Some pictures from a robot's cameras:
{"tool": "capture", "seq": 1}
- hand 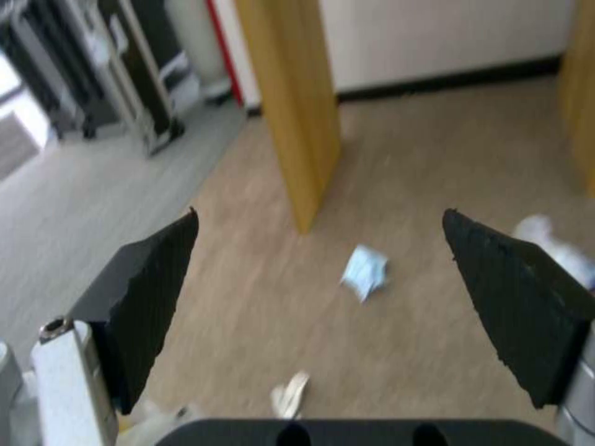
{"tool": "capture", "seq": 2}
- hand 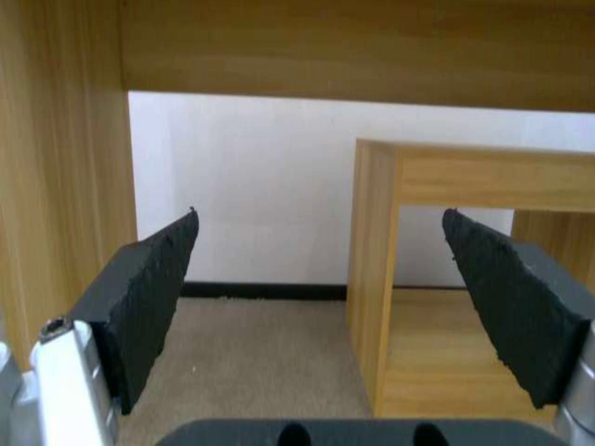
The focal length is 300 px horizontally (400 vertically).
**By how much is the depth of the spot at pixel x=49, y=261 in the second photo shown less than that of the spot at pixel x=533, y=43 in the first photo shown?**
0.424 m

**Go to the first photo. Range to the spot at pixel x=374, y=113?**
1.170 m

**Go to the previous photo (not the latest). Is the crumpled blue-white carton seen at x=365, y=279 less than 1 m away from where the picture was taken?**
Yes

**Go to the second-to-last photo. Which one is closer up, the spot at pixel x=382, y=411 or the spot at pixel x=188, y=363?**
The spot at pixel x=382, y=411

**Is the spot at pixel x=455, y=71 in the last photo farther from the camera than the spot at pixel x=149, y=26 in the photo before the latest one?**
No

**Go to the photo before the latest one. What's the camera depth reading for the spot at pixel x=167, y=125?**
1.630 m

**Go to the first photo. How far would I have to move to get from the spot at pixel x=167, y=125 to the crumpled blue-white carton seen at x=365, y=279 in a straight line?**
1.379 m

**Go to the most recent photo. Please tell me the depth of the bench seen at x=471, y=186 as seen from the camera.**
0.601 m

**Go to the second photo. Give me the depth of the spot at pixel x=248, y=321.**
1.020 m

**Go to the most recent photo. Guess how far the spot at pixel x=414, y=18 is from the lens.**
0.729 m

